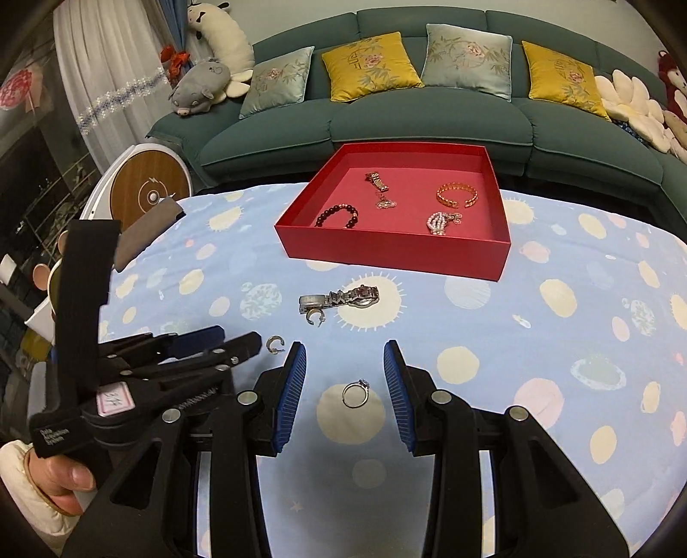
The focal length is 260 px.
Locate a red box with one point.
387,253
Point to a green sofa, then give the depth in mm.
430,125, 703 millimeters
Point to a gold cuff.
457,193
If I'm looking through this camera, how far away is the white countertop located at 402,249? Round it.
I can't see the white countertop here.
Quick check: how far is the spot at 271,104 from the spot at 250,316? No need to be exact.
The distance is about 1271 millimeters.
